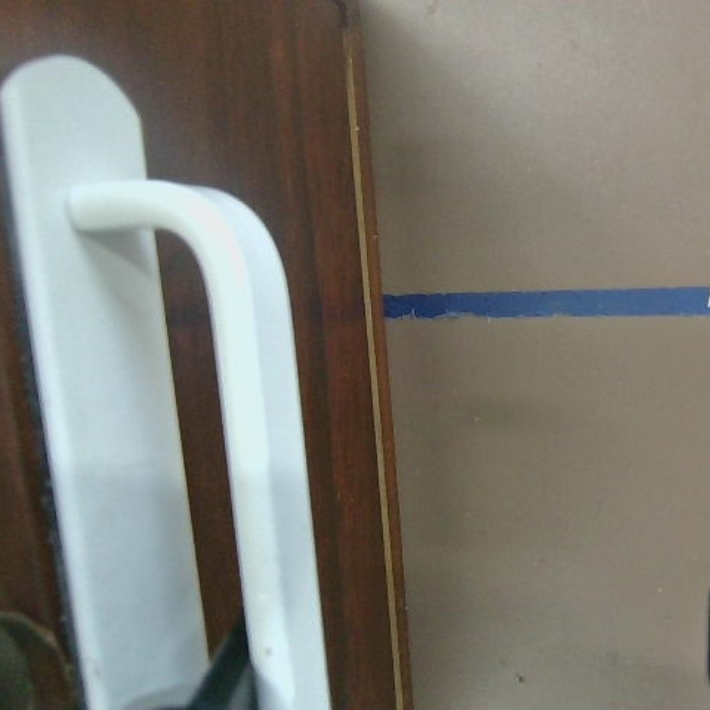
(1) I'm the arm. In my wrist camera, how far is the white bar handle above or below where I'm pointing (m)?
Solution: up 0.082
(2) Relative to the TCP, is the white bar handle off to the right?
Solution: No
